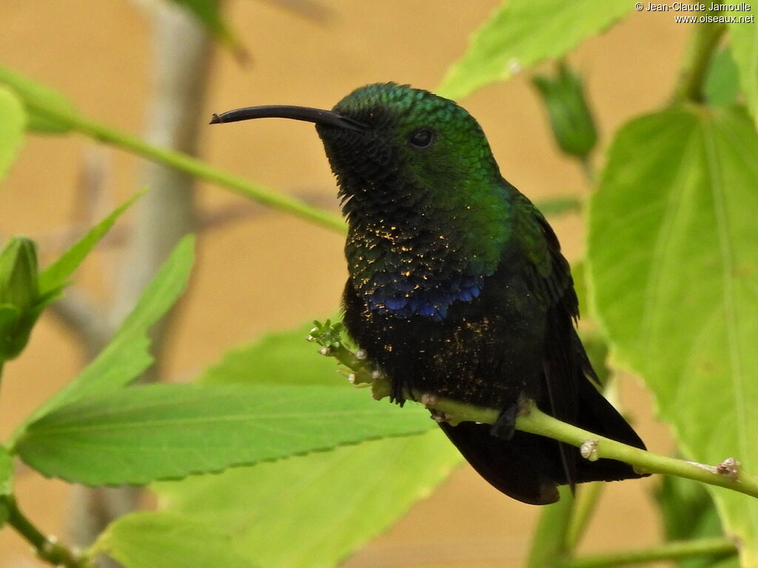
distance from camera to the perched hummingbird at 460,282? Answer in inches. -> The perched hummingbird at 460,282 sits 10.9 in from the camera.
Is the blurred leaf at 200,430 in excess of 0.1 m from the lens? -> yes
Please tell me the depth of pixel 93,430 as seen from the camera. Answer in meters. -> The estimated depth of pixel 93,430 from the camera is 0.315 m.
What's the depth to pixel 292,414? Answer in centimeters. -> Pixel 292,414 appears at a camera distance of 31.0 cm.
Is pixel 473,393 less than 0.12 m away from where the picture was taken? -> no
